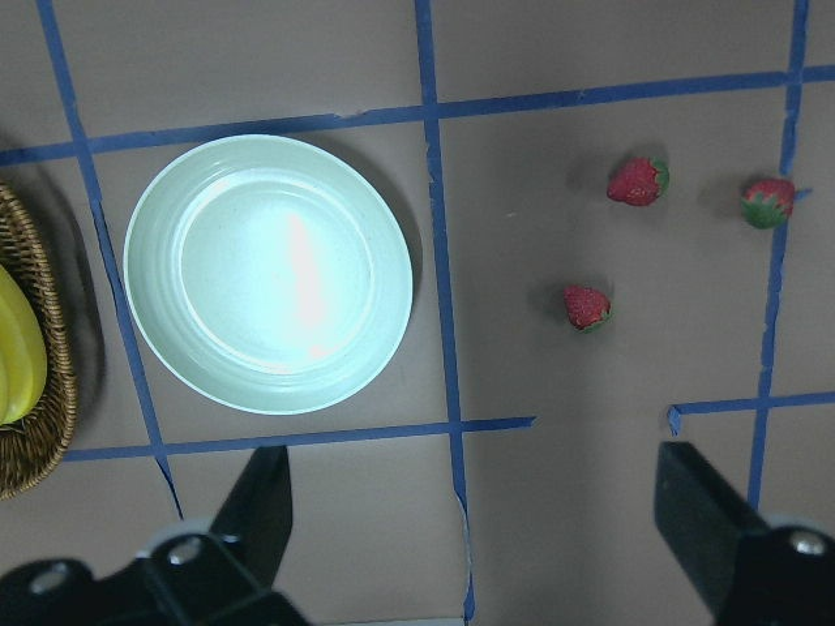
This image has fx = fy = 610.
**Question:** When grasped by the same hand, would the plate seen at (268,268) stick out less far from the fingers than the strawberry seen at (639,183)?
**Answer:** No.

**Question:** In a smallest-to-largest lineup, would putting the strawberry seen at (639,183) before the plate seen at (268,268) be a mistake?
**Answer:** No.

